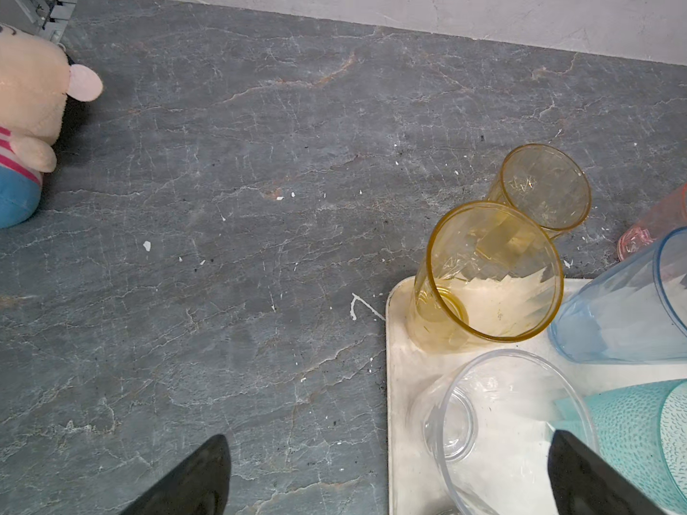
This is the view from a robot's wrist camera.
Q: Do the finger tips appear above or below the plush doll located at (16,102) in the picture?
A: below
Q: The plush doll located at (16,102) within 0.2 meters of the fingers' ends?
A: no
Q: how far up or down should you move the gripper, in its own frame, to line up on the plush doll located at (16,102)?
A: up by 0.086 meters
